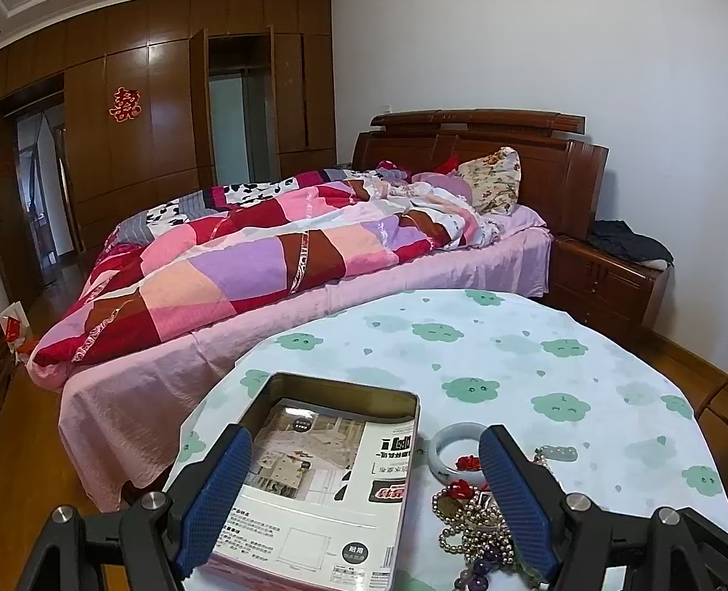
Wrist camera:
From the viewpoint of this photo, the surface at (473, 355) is 43.5 cm away.
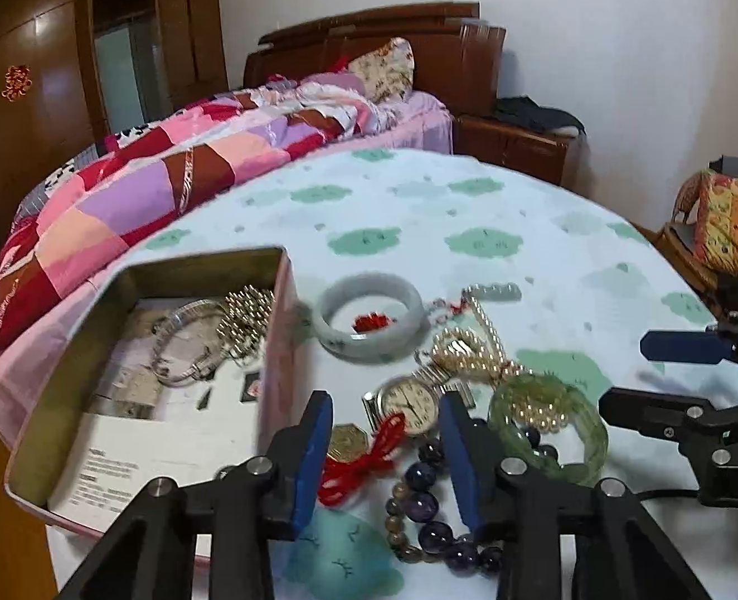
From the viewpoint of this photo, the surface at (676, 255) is 64.5 cm away.
